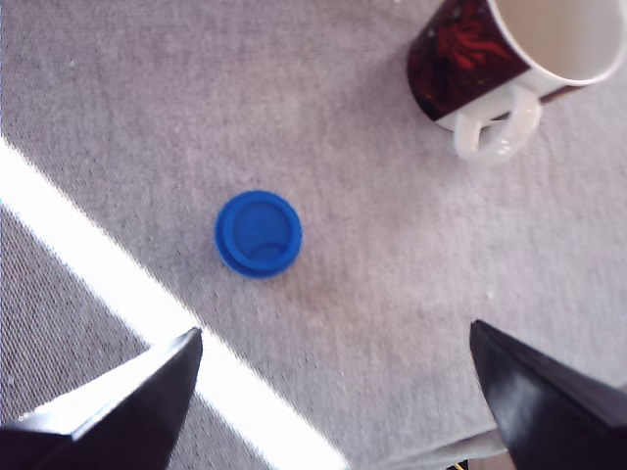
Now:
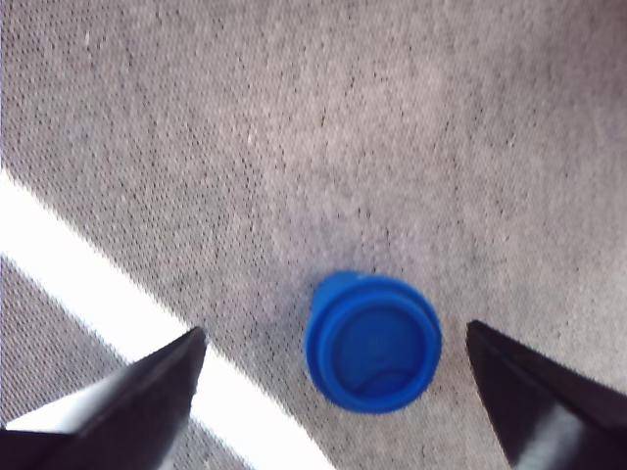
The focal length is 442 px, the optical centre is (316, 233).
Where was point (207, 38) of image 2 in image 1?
[150, 69]
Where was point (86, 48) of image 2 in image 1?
[71, 68]
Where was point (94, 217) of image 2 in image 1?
[64, 173]
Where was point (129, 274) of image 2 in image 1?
[86, 213]
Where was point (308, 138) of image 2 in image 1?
[216, 132]
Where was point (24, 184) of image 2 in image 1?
[15, 148]
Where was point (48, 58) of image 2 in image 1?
[44, 72]
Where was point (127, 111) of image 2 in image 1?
[95, 106]
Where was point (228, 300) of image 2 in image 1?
[159, 235]
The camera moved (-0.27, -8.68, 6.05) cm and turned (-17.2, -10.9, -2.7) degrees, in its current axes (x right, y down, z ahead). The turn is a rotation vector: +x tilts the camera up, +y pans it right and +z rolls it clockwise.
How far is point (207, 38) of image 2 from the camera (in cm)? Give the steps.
In image 1: (150, 69)
Lens distortion: small
With the camera's turn undone = (150, 69) rotated by (17.2, 10.9, 2.7) degrees = (233, -99)
Disparity in y = -99 - 38 = -137 px
Pixels from centre = -99 - 233 = -332 px
Depth = (focal length * move down - pixels from centre * move ahead) / disparity = (442 * (-8.68) - (-332) * 6.05) / (-137) = (-3836.56 - (-2008.6)) / (-137) = -1827.96 / (-137) = 13.3 cm
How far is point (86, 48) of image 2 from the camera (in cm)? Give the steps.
In image 1: (71, 68)
Lens distortion: small
With the camera's turn undone = (71, 68) rotated by (17.2, 10.9, 2.7) degrees = (152, -95)
Disparity in y = -95 - 48 = -143 px
Pixels from centre = -95 - 233 = -328 px
Depth = (focal length * move down - pixels from centre * move ahead) / disparity = (442 * (-8.68) - (-328) * 6.05) / (-143) = (-3836.56 - (-1984.4)) / (-143) = -1852.16 / (-143) = 13.0 cm
